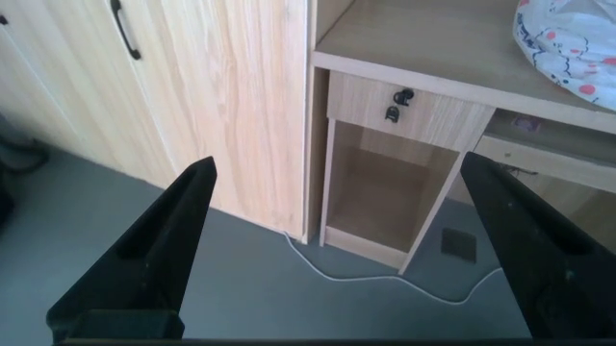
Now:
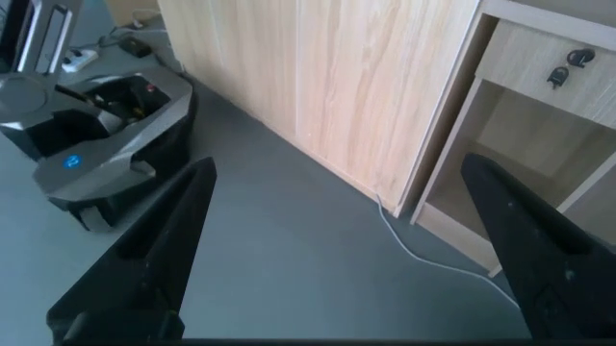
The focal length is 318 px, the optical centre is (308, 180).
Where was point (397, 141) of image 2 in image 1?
[281, 182]
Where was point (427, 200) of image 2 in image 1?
[328, 224]
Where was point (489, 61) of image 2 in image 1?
[335, 105]
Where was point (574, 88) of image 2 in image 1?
[408, 122]
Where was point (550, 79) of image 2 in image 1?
[387, 116]
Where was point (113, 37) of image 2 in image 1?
out of view
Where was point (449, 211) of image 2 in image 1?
[350, 228]
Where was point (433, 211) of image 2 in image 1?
[336, 232]
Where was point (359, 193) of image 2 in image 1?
[265, 230]
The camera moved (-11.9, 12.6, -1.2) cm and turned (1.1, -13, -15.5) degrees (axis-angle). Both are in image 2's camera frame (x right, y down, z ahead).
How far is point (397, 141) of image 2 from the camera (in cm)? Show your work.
In image 1: (281, 182)
Lens distortion: small
Corrected for the turn = (281, 182) rotated by (-1.1, 13, 15.5) degrees = (352, 191)
Parallax in y = 191 - 141 = 50 px
Pixels from centre = 191 - 180 = 11 px
Depth = (focal length * move down - pixels from centre * move ahead) / parallax = (318 * 12.6 - 11 * (-1.2)) / 50 = (4006.8 - (-13.2)) / 50 = 4020 / 50 = 80.4 cm
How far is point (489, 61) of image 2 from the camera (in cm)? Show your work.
In image 1: (335, 105)
Lens distortion: small
Corrected for the turn = (335, 105) rotated by (-1.1, 13, 15.5) degrees = (429, 128)
Parallax in y = 128 - 61 = 67 px
Pixels from centre = 128 - 180 = -52 px
Depth = (focal length * move down - pixels from centre * move ahead) / parallax = (318 * 12.6 - (-52) * (-1.2)) / 67 = (4006.8 - 62.4) / 67 = 3944.4 / 67 = 58.9 cm
